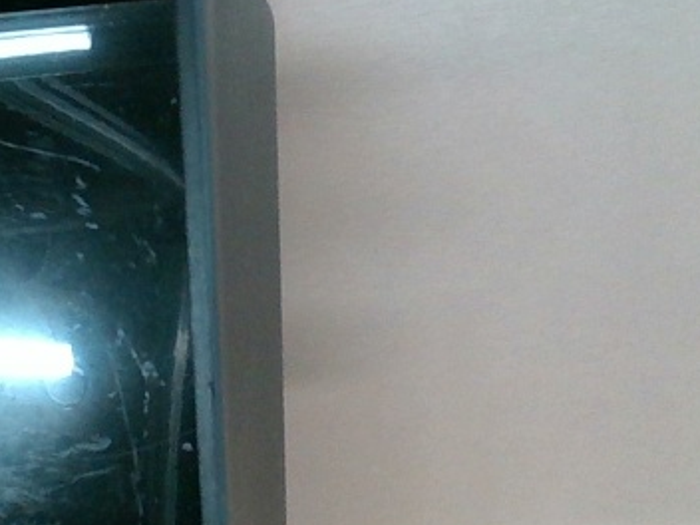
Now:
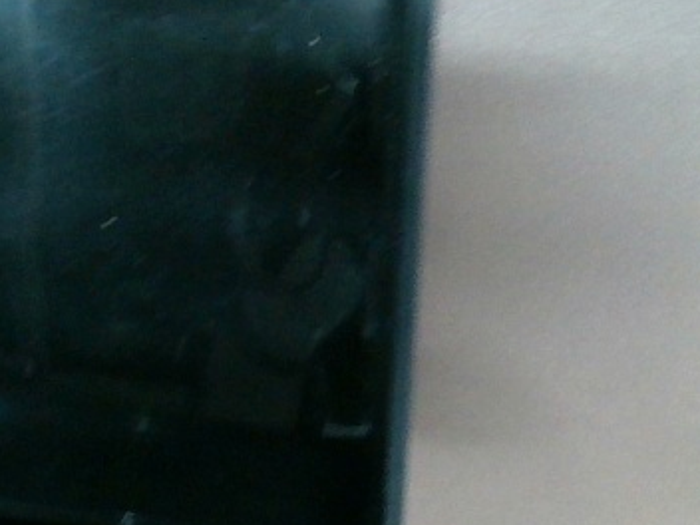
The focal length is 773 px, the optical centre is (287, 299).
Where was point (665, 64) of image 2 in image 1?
out of view
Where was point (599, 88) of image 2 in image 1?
out of view
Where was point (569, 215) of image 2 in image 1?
out of view
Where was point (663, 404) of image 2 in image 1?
out of view
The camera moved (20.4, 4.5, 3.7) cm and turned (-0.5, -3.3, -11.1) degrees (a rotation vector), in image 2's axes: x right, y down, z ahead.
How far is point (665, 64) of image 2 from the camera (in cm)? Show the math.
In image 1: out of view, so can't triangulate
Depth ≈ 21.4 cm
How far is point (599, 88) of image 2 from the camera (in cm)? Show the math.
In image 1: out of view, so can't triangulate
Depth ≈ 21.9 cm
